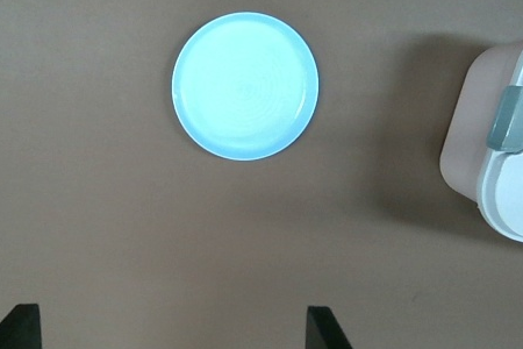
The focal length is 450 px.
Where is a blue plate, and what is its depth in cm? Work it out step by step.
Pixel: (245, 79)
Edges: (172, 86), (319, 86)
Apparent size = 319 − 172 = 147 px
Real size ≈ 18.8 cm
Depth = focal length × real size ÷ apparent size = 450 × 18.8 ÷ 147 = 57.6 cm
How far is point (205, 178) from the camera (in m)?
0.615
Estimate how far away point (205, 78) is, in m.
0.582
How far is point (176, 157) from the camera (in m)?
0.609
